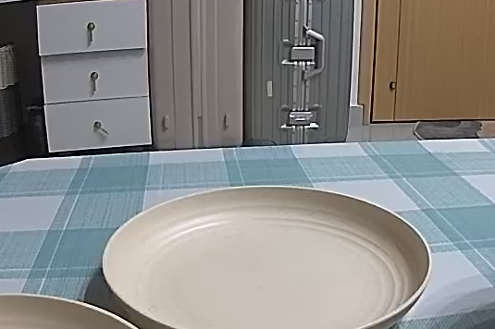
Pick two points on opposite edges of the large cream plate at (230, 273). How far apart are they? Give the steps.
True size ≈ 21.9 cm
Edge pixels: (104, 273), (427, 273)
Size in pixels = 427 − 104 = 323 px
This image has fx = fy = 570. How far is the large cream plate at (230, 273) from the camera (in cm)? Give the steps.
Depth = focal length × true size / size in pixels = 570 × 21.9 / 323 = 38.6 cm
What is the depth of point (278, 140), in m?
2.240
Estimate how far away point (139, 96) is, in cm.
206.7
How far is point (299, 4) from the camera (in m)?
2.044
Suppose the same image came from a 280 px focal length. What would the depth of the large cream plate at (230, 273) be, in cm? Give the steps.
Depth = focal length × true size / size in pixels = 280 × 21.9 / 323 = 19.0 cm
